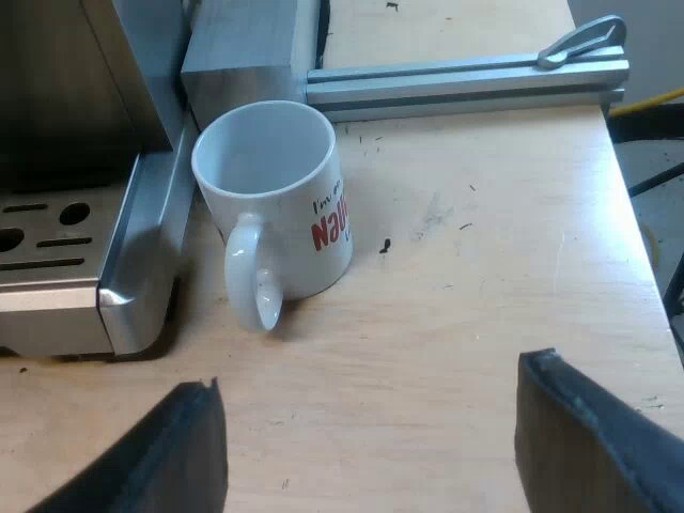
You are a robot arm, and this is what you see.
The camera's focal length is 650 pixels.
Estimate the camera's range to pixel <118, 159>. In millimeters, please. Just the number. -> 432
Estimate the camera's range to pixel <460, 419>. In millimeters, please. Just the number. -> 354
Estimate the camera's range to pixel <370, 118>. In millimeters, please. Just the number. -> 518
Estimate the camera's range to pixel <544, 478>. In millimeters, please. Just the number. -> 106
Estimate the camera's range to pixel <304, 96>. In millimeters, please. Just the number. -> 489
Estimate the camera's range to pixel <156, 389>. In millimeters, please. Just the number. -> 386
